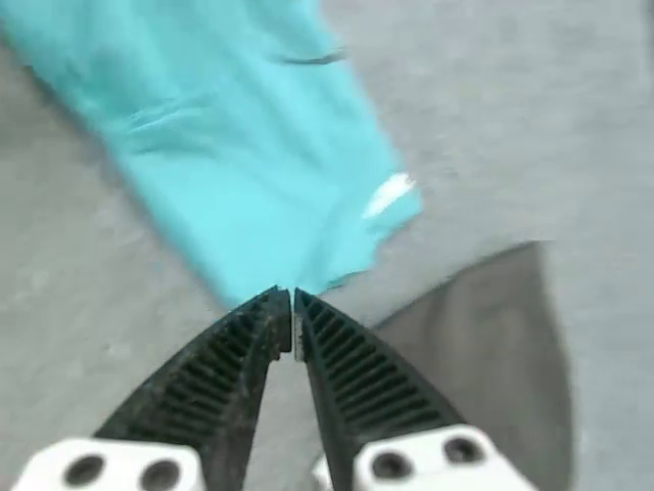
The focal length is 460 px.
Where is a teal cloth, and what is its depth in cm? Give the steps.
Location: (255, 153)
Endpoints: (126, 181), (321, 23)
Apparent span = √((321 − 126)² + (181 − 23)²) = 251 px
Actual span ≈ 14.3 cm
Distance = focal length × actual span / apparent span = 460 × 14.3 / 251 = 26.2 cm
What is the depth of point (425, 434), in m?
0.079
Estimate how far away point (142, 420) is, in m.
0.083
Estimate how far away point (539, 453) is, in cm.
33.7
